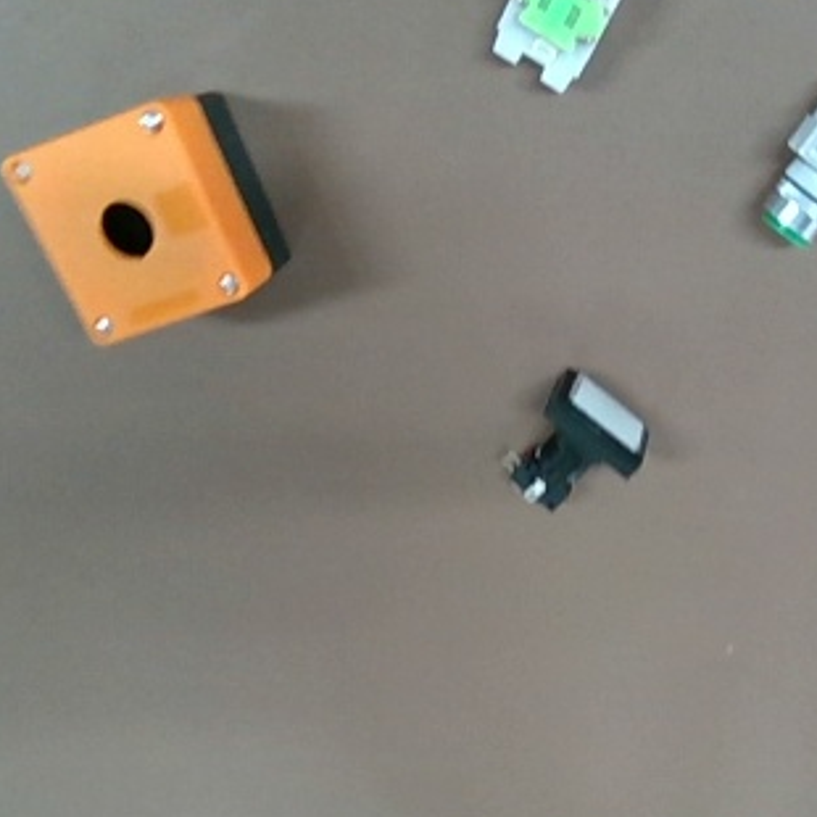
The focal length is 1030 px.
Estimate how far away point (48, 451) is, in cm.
50.7
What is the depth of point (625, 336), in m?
0.468
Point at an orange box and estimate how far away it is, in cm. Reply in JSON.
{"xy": [143, 204], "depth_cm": 38.5}
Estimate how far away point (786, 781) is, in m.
0.582
